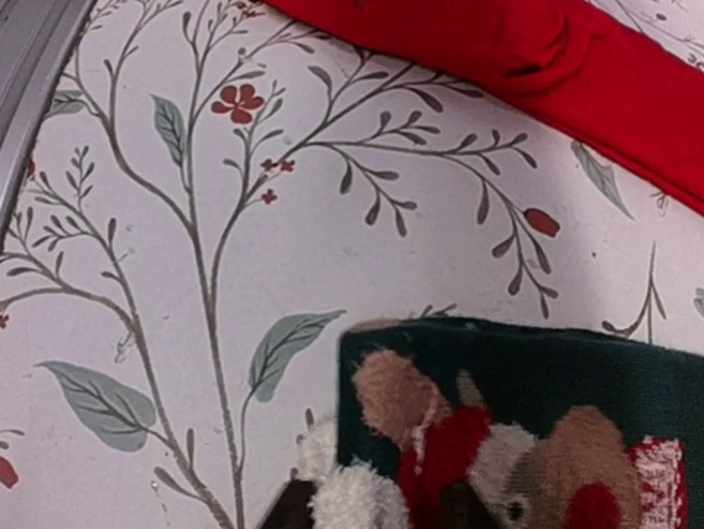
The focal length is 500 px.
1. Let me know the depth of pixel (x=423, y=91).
151 mm
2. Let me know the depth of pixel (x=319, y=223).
128 mm
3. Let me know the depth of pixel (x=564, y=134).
149 mm
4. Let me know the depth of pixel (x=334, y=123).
142 mm
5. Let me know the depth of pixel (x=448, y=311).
120 mm
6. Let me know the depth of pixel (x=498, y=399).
99 mm
